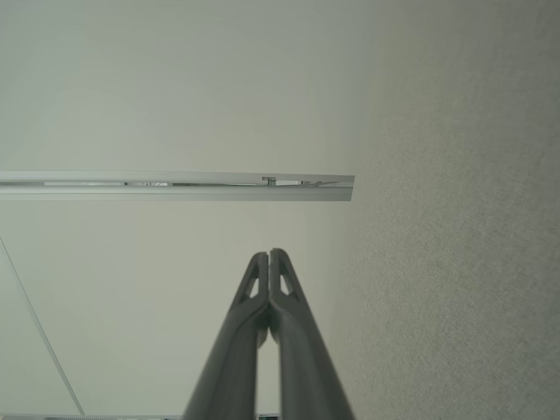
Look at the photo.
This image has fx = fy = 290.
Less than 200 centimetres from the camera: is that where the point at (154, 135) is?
yes
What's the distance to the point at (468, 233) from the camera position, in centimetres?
The depth is 18.6 centimetres.
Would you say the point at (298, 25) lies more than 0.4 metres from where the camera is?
yes
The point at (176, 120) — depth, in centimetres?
That's 69.7 centimetres.
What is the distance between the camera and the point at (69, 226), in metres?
The depth is 0.750 metres.
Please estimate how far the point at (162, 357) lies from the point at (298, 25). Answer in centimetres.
The distance is about 102.0 centimetres.
